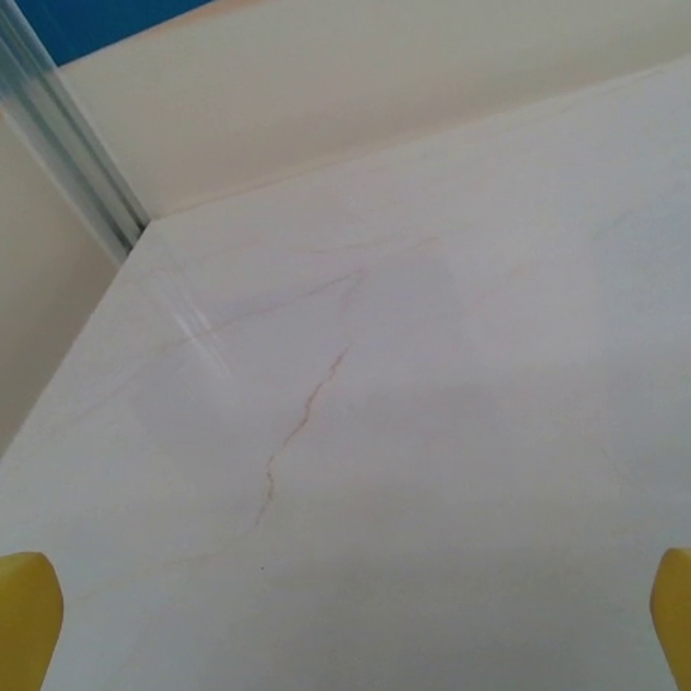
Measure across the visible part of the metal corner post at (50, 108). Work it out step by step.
Real size ≈ 5.0 cm
Edge pixels: (19, 132), (68, 95)
Apparent size = √((68 − 19)² + (132 − 95)²) = 61 px
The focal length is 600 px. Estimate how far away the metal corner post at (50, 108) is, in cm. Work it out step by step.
Distance = focal length × real size ÷ apparent size = 600 × 5.0 ÷ 61 = 49.2 cm
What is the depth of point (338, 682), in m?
0.18
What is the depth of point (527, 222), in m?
0.31
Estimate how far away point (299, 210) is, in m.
0.42
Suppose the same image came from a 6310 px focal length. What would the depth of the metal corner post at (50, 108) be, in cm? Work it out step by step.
Distance = focal length × real size ÷ apparent size = 6310 × 5.0 ÷ 61 = 517.2 cm
